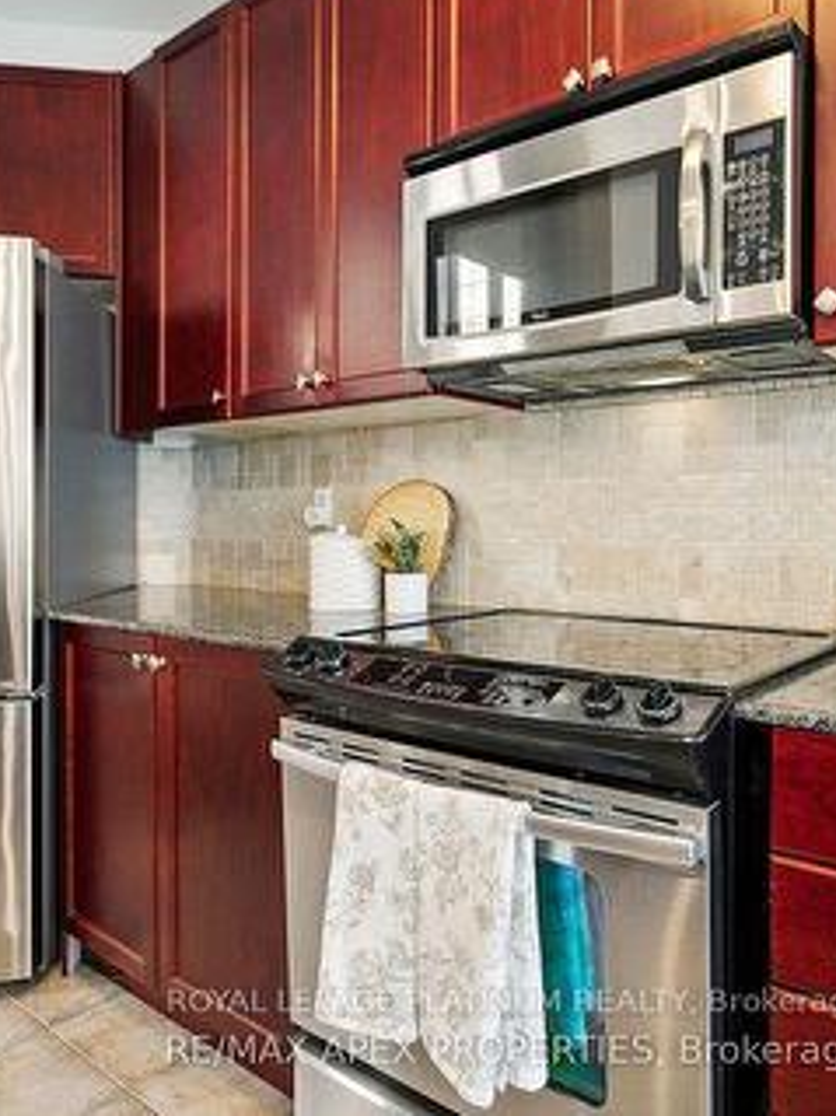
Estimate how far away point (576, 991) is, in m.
1.266
